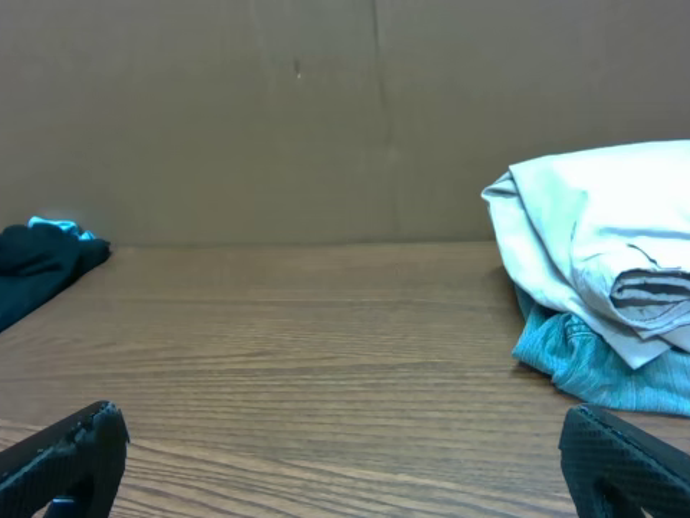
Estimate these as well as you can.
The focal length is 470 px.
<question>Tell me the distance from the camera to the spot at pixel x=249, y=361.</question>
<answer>~0.446 meters</answer>
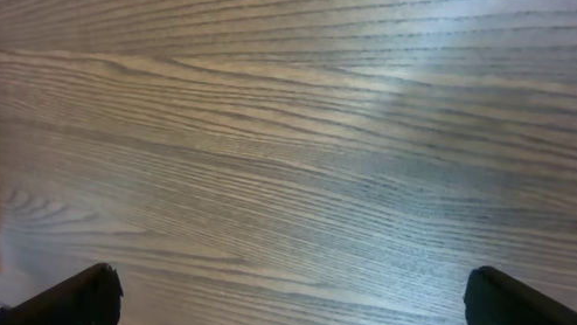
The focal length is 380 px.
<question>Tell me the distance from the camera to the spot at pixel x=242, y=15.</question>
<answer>~0.262 meters</answer>
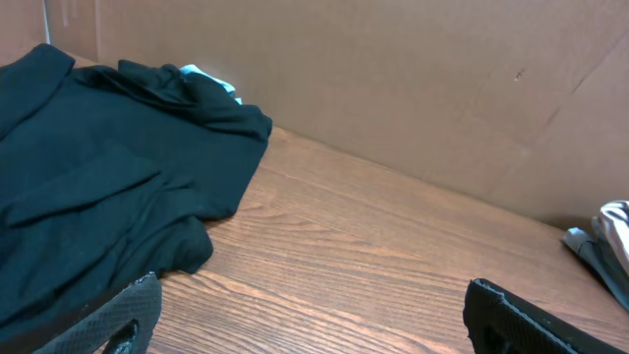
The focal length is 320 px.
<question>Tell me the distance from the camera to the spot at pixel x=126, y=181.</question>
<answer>~0.303 meters</answer>
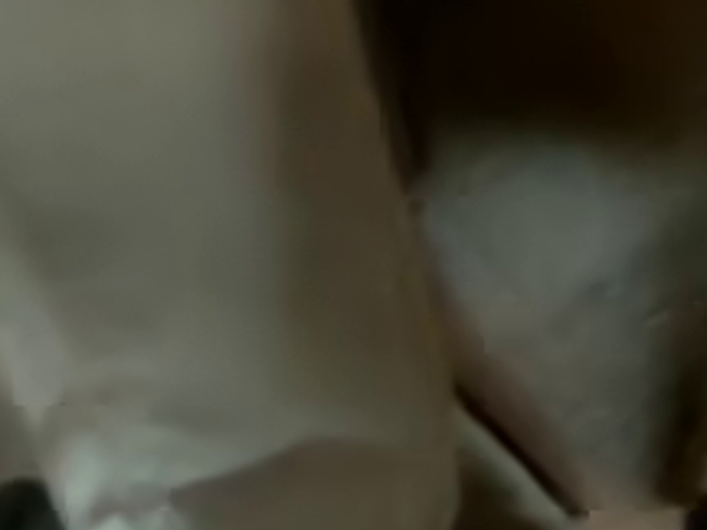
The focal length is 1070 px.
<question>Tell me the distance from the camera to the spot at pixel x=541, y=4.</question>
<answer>~0.073 meters</answer>
